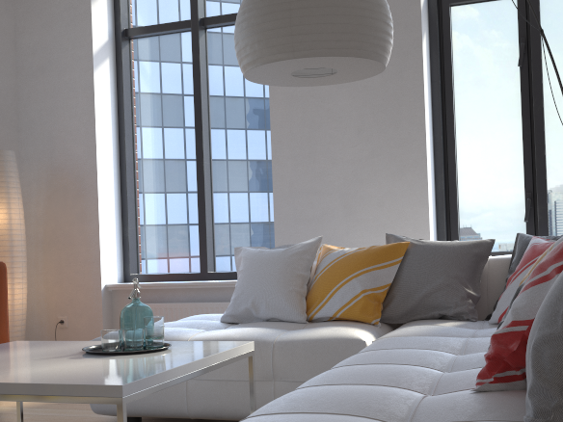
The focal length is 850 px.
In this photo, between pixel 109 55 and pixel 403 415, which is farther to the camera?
pixel 109 55

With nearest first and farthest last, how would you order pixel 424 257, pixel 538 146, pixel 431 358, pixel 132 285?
1. pixel 431 358
2. pixel 424 257
3. pixel 538 146
4. pixel 132 285

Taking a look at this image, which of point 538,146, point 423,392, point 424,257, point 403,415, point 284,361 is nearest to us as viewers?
point 403,415

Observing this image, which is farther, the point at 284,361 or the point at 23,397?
the point at 284,361

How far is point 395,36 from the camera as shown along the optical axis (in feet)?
17.8

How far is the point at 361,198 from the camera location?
5.45m

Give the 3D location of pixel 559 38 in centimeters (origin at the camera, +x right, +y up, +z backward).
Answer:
(175, 109, -559)

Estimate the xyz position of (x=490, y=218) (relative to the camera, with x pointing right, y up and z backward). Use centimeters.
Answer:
(136, -5, -568)

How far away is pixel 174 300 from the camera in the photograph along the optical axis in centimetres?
598

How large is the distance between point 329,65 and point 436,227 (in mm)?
2666

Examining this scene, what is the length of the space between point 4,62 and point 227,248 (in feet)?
7.00

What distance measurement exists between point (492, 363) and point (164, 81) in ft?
15.5

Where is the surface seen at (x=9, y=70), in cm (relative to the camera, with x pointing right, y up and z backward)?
(-200, 103, -623)

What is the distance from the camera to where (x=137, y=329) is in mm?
3078

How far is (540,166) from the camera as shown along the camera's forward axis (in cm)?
548

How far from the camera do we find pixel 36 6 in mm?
6212

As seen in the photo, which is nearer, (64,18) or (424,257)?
(424,257)

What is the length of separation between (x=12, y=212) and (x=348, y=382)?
12.9ft

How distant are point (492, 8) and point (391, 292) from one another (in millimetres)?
2425

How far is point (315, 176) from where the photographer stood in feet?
18.2

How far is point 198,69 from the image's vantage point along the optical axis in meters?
6.19

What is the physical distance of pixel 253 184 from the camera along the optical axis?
6166 millimetres

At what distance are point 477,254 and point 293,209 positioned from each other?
63.8 inches
